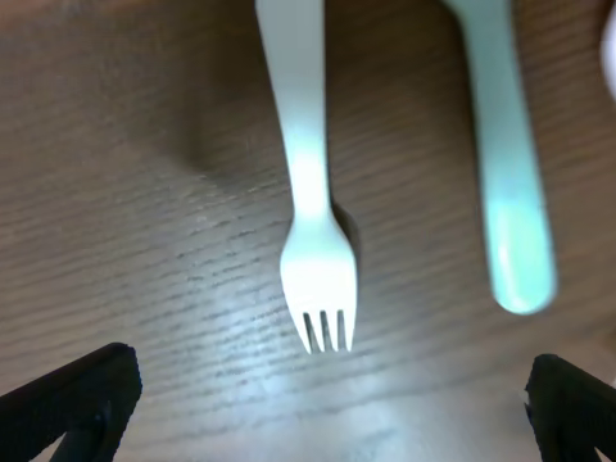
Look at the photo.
(1) Estimate how far from the lens the white fork @ (308, 167) is.
[a] 79 mm
[b] 141 mm
Solution: [b] 141 mm
(2) Give me the depth of the spot at (358, 247).
[a] 305 mm
[b] 618 mm
[c] 151 mm
[d] 1251 mm
Solution: [c] 151 mm
(3) Measure how much further back the spot at (176, 342) is relative to the pale green handle @ (507, 180).
[a] 29 mm
[b] 65 mm
[c] 13 mm
Solution: [a] 29 mm
(4) How far is the spot at (521, 309) from where the picture was taken?
[a] 43 mm
[b] 79 mm
[c] 148 mm
Solution: [c] 148 mm
